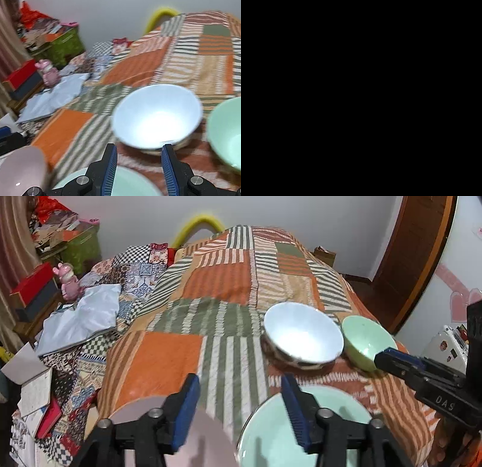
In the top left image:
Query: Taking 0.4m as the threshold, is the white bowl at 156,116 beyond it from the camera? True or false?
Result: False.
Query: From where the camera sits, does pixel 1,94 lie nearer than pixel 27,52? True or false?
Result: True.
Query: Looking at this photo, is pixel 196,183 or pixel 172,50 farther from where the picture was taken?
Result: Pixel 172,50.
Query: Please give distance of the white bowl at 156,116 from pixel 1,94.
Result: 1.719m.
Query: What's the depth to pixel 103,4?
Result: 1.523m.
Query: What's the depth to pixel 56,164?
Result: 0.300m.
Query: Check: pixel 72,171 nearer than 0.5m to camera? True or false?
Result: True.
